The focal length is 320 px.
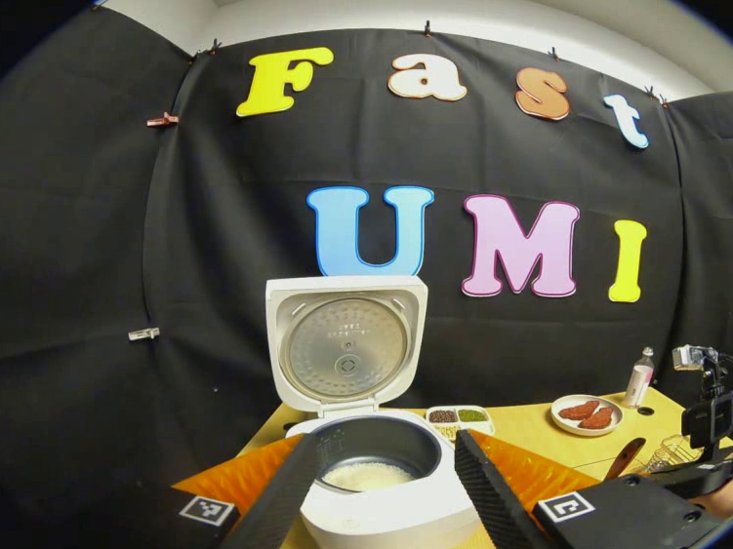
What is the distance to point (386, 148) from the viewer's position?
79.1cm

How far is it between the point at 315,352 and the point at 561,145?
3.038ft

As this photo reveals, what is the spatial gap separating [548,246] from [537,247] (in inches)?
1.38

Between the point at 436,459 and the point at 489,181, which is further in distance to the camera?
the point at 489,181

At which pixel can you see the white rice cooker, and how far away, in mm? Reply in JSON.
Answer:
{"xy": [386, 523], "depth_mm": 199}

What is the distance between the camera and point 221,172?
806mm

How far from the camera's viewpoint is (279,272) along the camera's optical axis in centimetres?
83.1

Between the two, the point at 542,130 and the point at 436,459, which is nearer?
the point at 436,459

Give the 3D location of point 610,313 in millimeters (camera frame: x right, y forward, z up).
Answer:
(752, 742, -122)

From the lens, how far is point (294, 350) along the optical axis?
0.43m

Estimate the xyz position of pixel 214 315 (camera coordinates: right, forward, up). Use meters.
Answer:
(-0.451, 0.837, -0.131)

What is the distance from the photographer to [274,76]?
77.8 centimetres

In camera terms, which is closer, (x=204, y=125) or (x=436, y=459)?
(x=436, y=459)

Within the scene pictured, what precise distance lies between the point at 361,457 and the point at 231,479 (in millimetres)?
455

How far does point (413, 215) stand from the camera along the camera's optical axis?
0.80 meters

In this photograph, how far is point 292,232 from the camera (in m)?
0.82

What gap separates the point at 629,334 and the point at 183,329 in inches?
55.25

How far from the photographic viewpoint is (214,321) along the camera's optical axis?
32.88 inches
